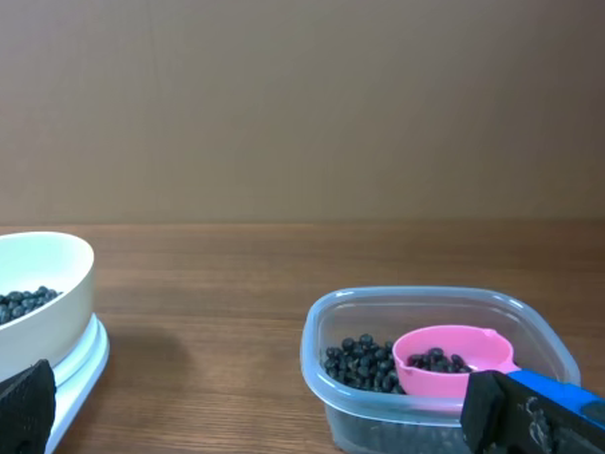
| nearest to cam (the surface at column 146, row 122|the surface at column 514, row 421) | surface at column 514, row 421 |
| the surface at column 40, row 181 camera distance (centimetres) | 63 |
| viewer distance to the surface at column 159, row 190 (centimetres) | 63 |
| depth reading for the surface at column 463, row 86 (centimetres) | 55 |
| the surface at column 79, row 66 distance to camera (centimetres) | 56 |
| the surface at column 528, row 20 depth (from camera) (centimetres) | 52 |
